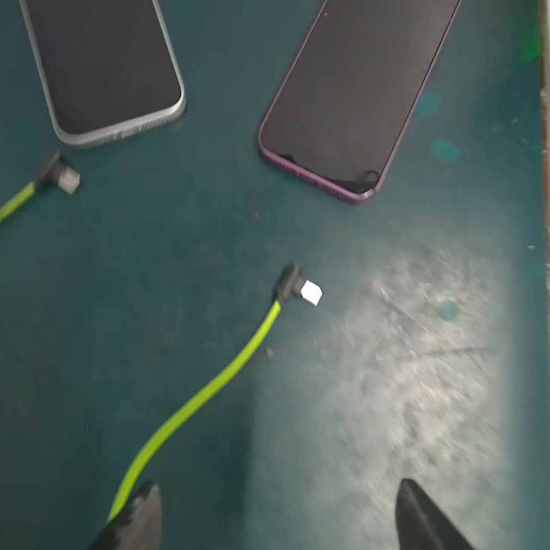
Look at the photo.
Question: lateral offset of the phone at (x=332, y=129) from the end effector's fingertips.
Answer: Right by 0.030 m.

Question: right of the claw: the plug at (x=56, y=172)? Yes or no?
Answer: No.

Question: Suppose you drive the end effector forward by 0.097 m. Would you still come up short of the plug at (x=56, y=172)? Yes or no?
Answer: Yes.

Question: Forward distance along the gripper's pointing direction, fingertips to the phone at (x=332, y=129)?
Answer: Roughly 0.156 m.

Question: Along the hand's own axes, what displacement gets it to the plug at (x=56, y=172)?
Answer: Left by 0.115 m / up by 0.056 m / forward by 0.136 m.

